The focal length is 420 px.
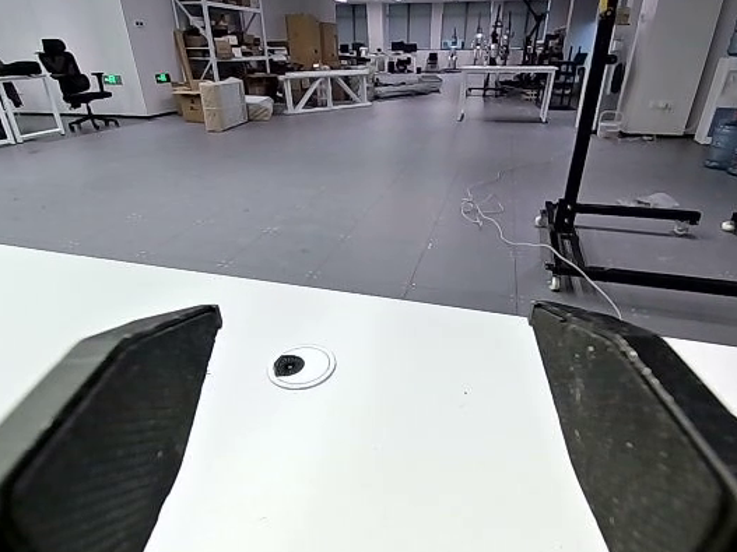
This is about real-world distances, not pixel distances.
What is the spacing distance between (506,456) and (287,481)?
0.485 feet

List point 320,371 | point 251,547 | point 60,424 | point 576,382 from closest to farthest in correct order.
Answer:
point 60,424 < point 576,382 < point 251,547 < point 320,371

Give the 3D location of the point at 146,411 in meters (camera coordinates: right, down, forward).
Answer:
(-0.037, 0.023, 0.070)

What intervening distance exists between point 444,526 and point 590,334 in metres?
0.22

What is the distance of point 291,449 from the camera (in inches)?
11.45

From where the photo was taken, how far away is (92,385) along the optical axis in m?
0.06

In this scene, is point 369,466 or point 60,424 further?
point 369,466

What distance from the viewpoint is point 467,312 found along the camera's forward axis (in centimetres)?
43.9

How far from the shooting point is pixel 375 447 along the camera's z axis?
29.1 cm

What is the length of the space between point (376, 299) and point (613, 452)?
1.304ft

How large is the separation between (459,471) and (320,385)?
128 mm

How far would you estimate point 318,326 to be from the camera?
42.0 centimetres

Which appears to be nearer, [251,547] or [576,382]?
[576,382]

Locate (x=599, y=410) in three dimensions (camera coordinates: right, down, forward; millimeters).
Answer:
(39, 23, 72)

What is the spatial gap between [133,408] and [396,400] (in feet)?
0.93

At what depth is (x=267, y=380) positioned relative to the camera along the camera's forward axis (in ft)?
1.16

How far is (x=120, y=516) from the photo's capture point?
63 mm

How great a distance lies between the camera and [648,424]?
0.06 m

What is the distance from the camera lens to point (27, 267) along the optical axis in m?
0.54

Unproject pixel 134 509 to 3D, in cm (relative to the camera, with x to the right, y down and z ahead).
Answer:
(-3.7, 3.7, 6.6)

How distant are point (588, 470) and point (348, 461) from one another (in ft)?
0.76

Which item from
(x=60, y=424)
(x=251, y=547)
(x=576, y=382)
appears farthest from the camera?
(x=251, y=547)

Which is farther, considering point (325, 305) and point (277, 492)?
point (325, 305)
